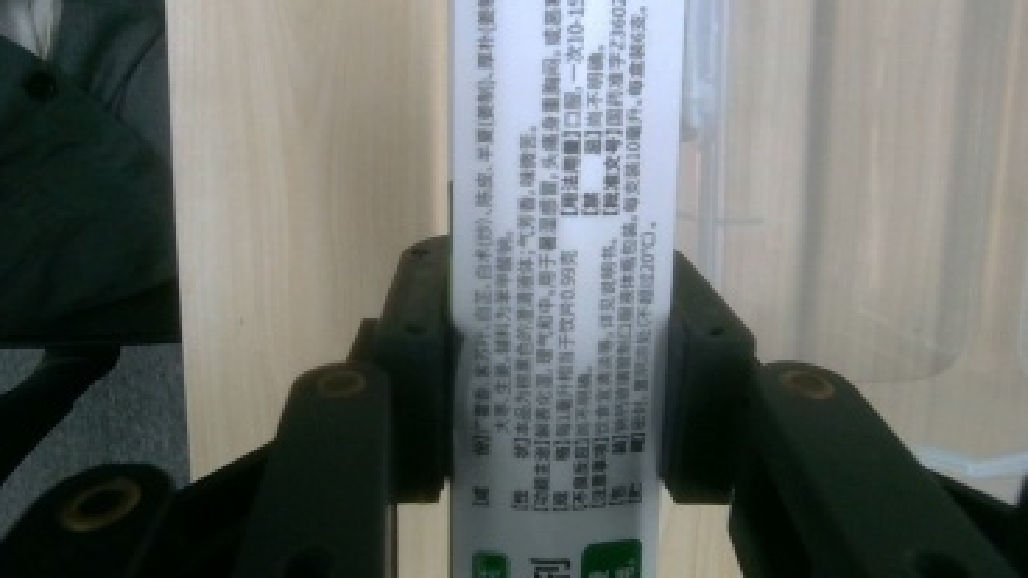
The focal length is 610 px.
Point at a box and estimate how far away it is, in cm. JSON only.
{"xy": [568, 118], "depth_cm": 7.5}
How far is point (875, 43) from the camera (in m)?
0.288
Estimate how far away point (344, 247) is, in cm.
28.8
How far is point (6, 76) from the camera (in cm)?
31.5
